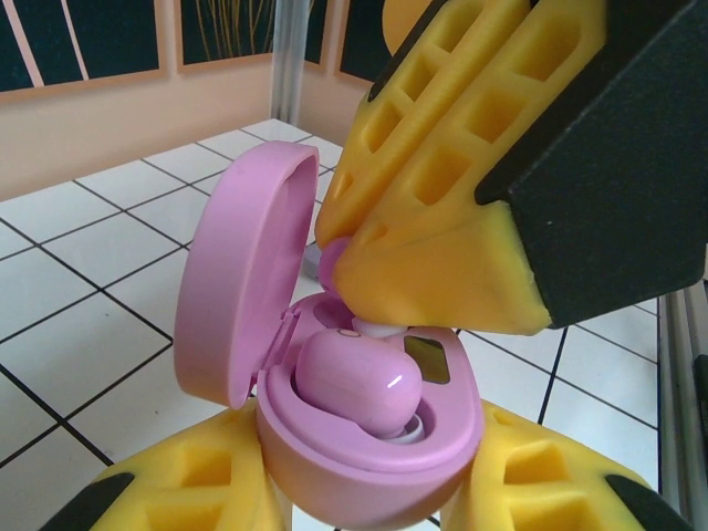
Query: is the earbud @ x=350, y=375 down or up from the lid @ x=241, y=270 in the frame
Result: down
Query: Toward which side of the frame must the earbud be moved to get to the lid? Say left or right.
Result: left
